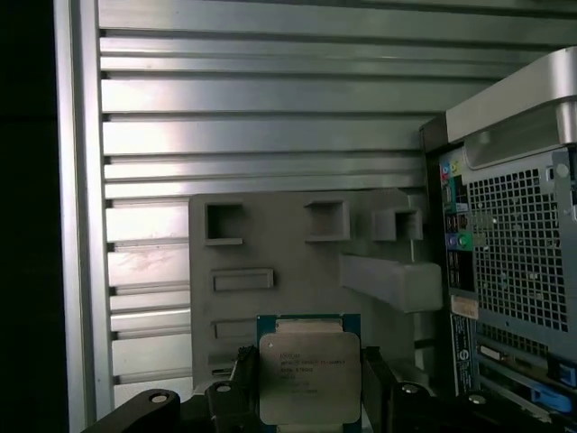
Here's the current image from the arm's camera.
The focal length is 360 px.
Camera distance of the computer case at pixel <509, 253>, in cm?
Approx. 27.6 cm.
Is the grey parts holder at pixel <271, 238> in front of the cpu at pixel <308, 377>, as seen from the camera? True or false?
False.
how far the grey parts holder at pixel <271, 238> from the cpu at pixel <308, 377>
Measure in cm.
Approx. 19.9 cm.
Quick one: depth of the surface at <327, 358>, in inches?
Approx. 5.9 in.
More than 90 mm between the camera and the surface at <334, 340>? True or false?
True.
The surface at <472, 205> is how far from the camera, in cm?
Approx. 31.7 cm.
